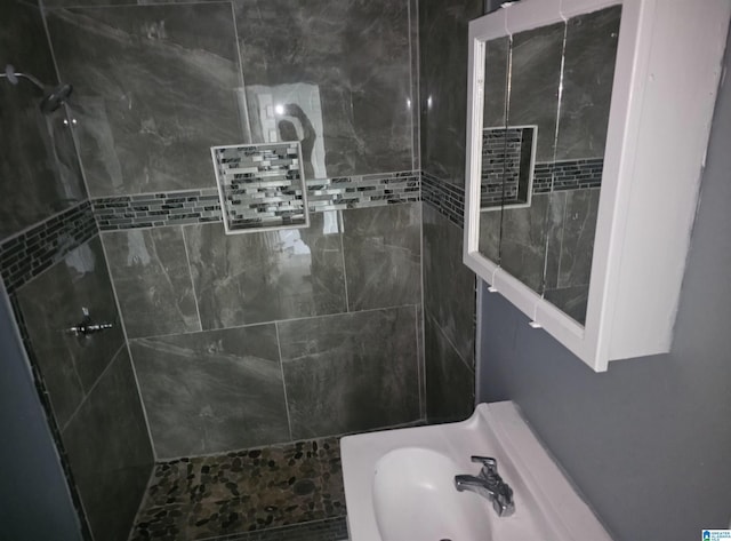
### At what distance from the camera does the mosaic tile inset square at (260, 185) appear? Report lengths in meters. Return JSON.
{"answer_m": 2.065}

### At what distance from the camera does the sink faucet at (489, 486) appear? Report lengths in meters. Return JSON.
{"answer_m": 1.230}

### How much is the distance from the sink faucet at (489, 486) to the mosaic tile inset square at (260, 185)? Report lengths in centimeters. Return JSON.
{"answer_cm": 128.3}

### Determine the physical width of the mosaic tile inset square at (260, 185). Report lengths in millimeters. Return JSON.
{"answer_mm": 391}

